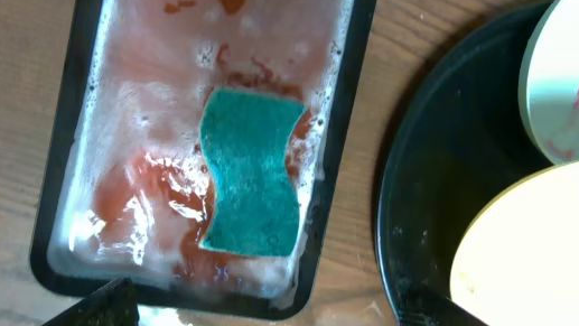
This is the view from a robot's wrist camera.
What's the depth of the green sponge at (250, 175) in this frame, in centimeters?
27.1 centimeters or so.

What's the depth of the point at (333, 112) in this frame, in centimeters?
28.4 centimeters or so.

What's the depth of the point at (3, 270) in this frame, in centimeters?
24.2 centimeters or so.

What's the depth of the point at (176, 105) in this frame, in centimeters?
25.7 centimeters or so.

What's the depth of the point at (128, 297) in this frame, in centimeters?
9.0 centimeters or so.

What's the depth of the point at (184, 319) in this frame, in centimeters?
27.6 centimeters or so.

